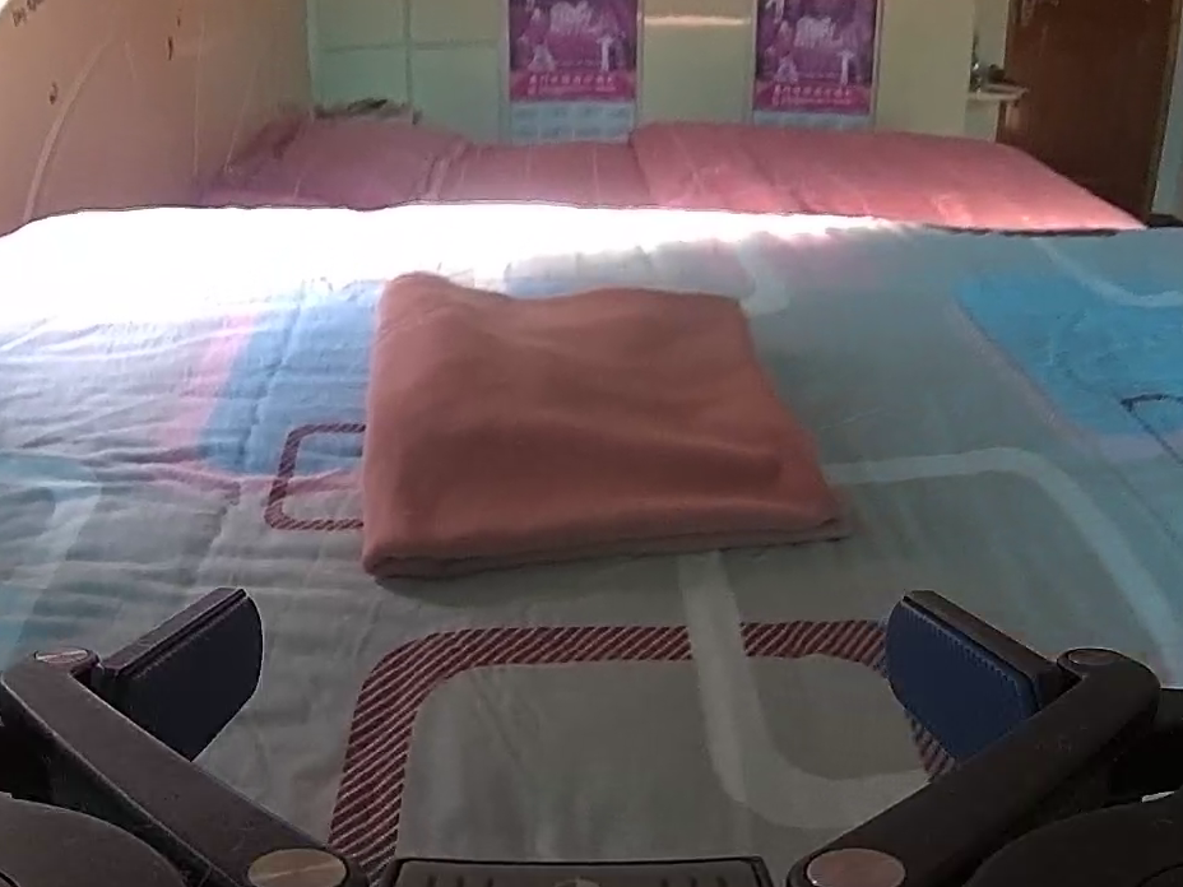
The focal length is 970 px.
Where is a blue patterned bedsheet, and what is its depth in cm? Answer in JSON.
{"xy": [114, 416], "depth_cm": 57.8}
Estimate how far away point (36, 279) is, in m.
0.764
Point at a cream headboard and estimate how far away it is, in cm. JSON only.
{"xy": [106, 77], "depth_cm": 131.9}
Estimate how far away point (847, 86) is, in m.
2.870
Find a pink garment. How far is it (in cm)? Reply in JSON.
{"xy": [609, 422], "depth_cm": 57.6}
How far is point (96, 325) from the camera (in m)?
0.693
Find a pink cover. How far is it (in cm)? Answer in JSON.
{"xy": [701, 168], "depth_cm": 194.8}
